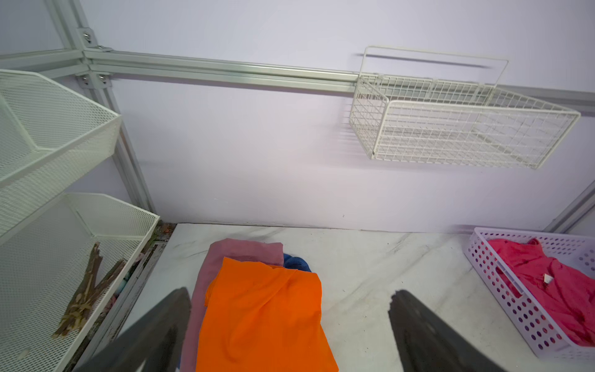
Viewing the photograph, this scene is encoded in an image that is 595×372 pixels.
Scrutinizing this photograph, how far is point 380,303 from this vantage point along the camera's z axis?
1.516ft

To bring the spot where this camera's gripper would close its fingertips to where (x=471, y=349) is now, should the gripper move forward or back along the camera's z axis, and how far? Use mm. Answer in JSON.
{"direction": "back", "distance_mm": 33}

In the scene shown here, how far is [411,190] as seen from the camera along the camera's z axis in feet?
1.798

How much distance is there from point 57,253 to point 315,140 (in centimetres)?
46.7

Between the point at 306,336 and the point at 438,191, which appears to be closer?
the point at 306,336

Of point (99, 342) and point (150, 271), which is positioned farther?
point (150, 271)

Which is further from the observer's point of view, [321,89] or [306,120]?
[306,120]

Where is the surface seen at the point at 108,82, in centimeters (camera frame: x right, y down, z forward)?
(-35.4, -18.2, 39.9)

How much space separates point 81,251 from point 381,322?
559mm

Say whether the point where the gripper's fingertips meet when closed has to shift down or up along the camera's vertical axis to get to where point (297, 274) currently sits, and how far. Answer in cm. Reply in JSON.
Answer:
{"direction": "down", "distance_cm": 12.0}

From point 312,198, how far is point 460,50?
0.410 m

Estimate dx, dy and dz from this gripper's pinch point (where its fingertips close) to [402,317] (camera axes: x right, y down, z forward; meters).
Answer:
(0.045, 0.002, -0.009)

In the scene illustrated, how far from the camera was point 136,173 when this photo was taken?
0.509m

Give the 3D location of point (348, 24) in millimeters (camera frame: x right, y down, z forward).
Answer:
(96, -257, 359)

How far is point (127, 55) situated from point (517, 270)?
0.962 m

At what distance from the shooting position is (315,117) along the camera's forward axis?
442 mm

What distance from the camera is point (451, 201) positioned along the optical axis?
57.1 centimetres

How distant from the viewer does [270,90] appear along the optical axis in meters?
0.412

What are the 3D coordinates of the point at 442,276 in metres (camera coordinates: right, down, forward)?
(0.376, 0.219, 0.524)

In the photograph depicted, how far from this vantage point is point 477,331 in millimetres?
430

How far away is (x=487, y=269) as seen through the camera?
0.508 metres

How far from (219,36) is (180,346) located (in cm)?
42.3

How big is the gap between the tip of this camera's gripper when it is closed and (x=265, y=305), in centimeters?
30.1

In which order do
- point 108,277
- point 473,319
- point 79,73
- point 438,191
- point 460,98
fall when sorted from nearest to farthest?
1. point 108,277
2. point 79,73
3. point 460,98
4. point 473,319
5. point 438,191

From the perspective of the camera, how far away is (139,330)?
69mm

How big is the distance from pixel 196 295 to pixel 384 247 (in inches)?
18.77

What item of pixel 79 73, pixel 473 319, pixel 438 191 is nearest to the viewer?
pixel 79 73
